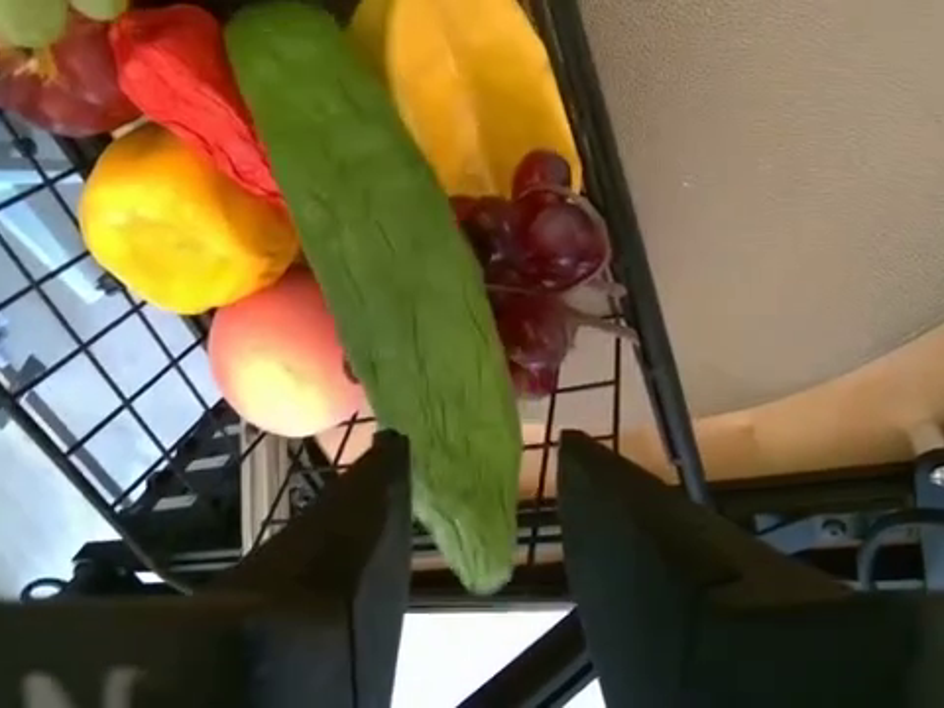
**Horizontal direction for moving the lemon to the cucumber? (left/right)
Answer in JSON.**
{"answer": "right"}

**Given that the red chili won't move, must the cucumber go left or right to reach it? Answer in JSON.**
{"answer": "left"}

**Relative to the red chili, is the lemon up or down in the image? Answer in JSON.**
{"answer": "down"}

**To head to the red chili, should the cucumber move down or up in the image? Answer in JSON.**
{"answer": "up"}

